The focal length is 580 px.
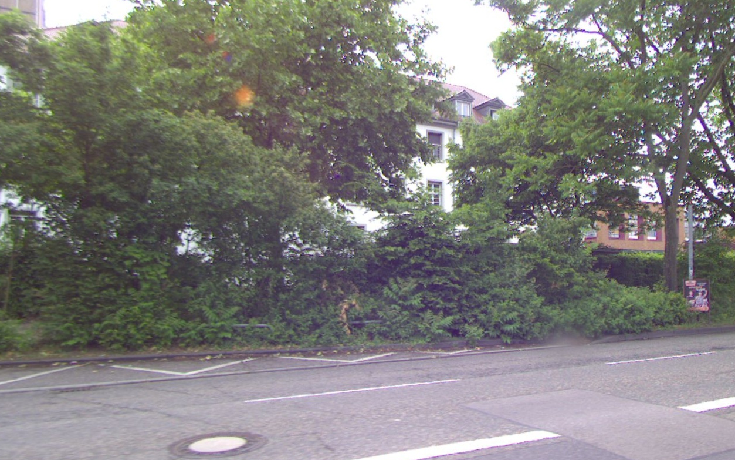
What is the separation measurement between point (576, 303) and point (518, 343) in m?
2.19

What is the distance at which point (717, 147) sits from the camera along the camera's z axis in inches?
838

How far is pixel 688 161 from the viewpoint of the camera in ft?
59.0

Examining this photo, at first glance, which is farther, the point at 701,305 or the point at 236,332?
the point at 701,305

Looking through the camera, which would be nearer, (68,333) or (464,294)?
(68,333)

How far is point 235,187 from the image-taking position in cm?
1129

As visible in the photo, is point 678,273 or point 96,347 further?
point 678,273

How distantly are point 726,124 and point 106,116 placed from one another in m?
21.8

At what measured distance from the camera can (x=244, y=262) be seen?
12.4m

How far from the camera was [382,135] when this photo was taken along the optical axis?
19830mm

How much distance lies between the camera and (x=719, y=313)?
16509mm

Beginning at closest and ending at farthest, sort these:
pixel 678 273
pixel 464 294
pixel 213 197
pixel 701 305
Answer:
pixel 213 197 → pixel 464 294 → pixel 701 305 → pixel 678 273

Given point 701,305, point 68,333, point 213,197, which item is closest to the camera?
point 68,333

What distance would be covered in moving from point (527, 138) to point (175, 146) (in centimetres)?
1500

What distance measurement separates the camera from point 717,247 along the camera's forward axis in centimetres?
1727

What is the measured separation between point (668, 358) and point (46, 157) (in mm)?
10958

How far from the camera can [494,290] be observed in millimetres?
13285

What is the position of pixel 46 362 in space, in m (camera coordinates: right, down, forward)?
(-5.49, 2.19, 10.29)

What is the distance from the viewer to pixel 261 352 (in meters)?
11.2

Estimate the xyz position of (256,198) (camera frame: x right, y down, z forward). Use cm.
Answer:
(-214, -57, 1144)

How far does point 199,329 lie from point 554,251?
860 cm

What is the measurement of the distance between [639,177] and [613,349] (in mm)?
7338

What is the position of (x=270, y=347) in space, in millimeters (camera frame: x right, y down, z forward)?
(-1865, 2198, 11334)
